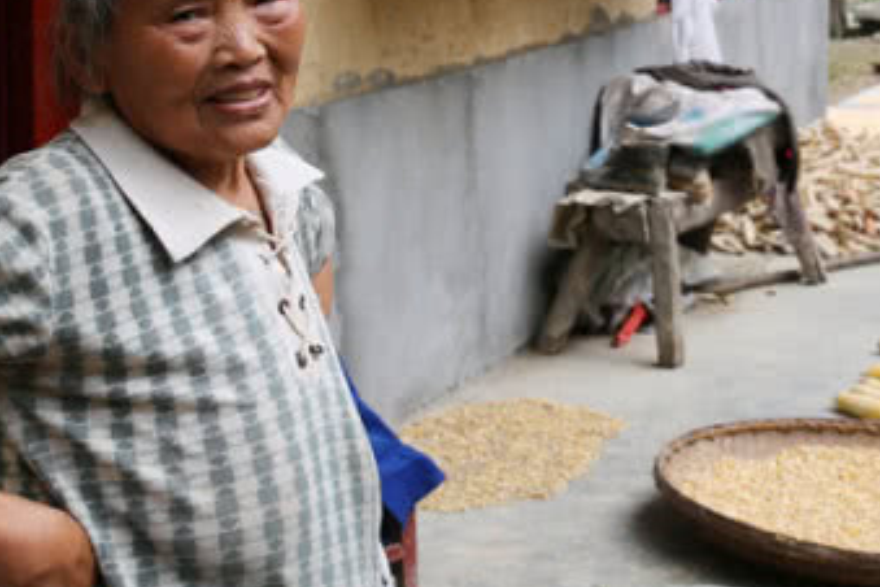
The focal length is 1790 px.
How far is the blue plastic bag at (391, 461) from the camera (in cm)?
228.1
